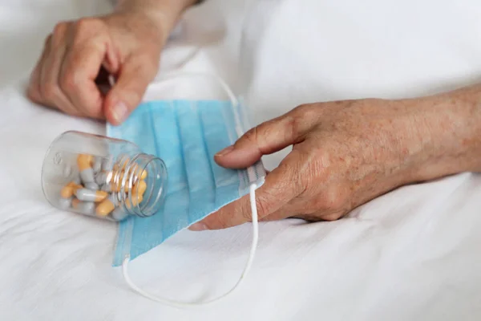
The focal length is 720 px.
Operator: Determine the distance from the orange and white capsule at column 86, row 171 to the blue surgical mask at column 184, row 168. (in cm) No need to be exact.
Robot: 6 centimeters
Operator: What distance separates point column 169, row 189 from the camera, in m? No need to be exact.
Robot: 0.42 meters
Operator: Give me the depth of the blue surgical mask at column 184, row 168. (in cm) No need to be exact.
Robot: 43 centimeters
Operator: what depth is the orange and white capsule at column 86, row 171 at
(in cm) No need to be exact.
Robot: 40 centimeters
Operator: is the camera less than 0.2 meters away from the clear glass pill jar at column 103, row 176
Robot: No
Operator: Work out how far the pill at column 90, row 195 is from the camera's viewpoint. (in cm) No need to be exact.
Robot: 39 centimeters
